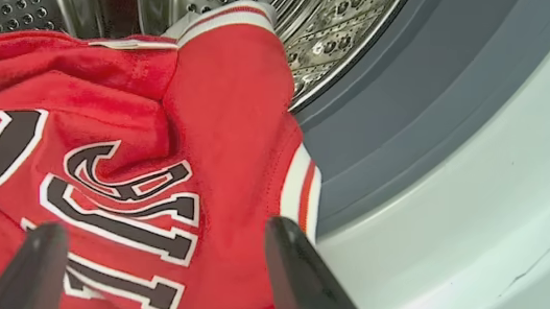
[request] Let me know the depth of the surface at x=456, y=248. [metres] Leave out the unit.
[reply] 0.240
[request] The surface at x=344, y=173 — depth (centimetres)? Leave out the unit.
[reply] 21.0
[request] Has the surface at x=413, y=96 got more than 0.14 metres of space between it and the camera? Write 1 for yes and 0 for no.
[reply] 1
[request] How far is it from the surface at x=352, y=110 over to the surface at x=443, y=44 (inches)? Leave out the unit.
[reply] 1.7
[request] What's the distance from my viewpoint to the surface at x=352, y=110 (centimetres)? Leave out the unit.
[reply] 22.5
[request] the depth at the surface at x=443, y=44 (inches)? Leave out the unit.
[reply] 8.0
